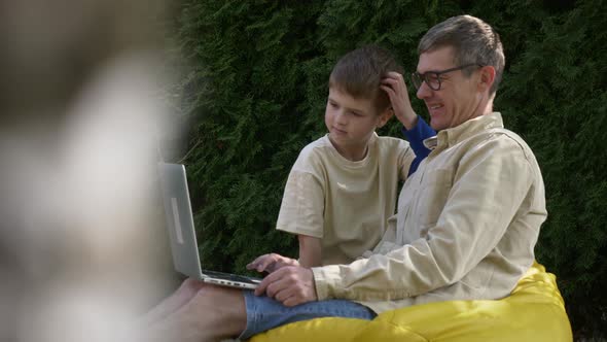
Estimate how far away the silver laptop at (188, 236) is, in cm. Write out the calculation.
Opposite edges: (163, 162), (249, 289)
Real size ≈ 28.3 cm
Apparent size = √((249 − 163)² + (289 − 162)²) = 153 px
Focal length ≈ 1930 px
Depth = focal length × real size ÷ apparent size = 1930 × 28.3 ÷ 153 = 357.0 cm
